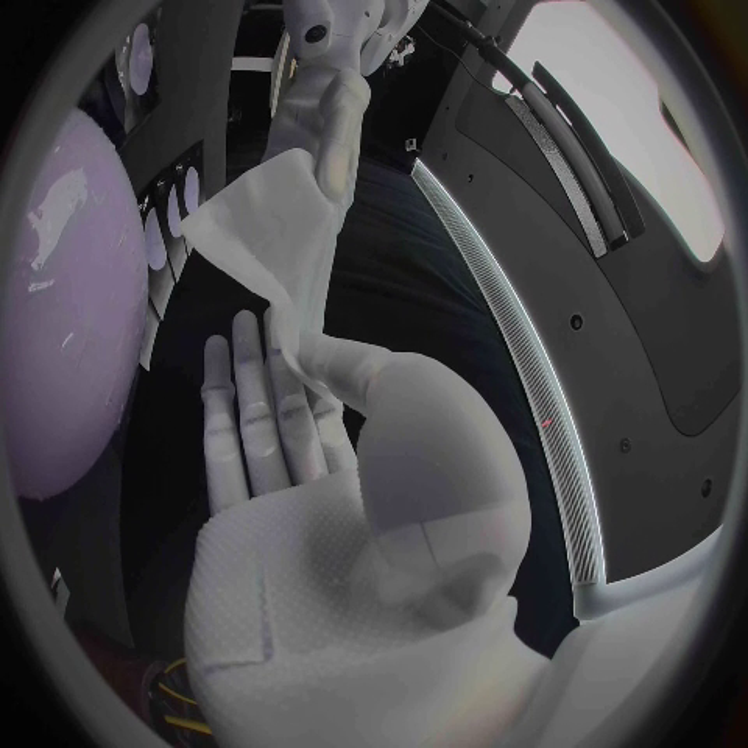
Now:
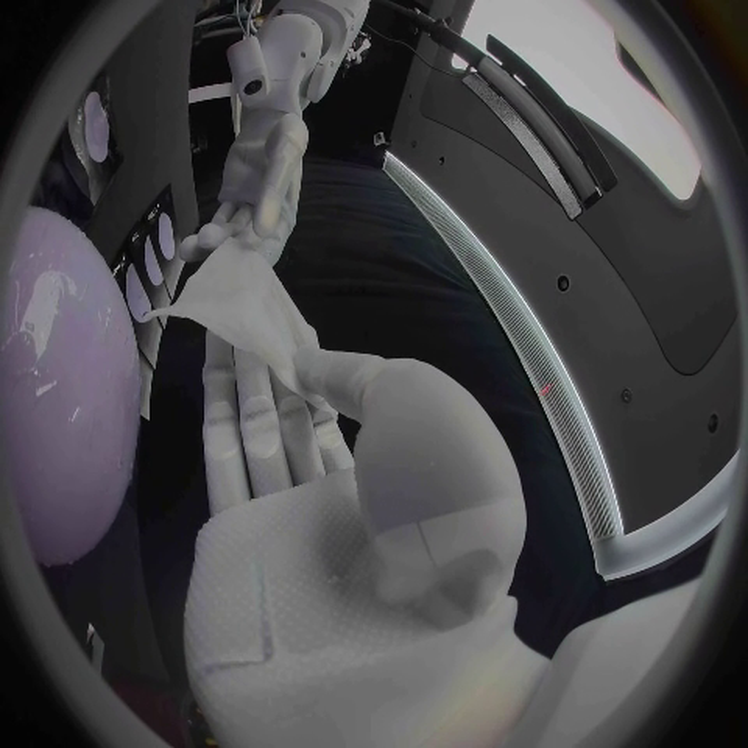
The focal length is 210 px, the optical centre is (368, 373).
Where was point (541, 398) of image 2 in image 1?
[540, 431]
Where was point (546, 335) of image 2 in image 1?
[553, 370]
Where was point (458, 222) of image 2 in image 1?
[480, 241]
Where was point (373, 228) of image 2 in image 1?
[395, 230]
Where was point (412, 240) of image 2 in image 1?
[431, 251]
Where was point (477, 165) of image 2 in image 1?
[505, 190]
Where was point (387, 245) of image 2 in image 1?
[407, 250]
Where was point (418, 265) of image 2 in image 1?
[435, 276]
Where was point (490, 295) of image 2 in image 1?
[502, 320]
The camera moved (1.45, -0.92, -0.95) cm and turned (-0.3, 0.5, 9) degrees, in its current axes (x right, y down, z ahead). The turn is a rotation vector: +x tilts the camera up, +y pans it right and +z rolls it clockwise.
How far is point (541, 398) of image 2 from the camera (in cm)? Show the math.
Match in image 1: (540, 431)
Lens distortion: too large to triangulate
Depth by eye: about 107.3 cm
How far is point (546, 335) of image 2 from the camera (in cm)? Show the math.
Match in image 1: (553, 370)
Lens distortion: too large to triangulate
Depth by eye: about 105.0 cm
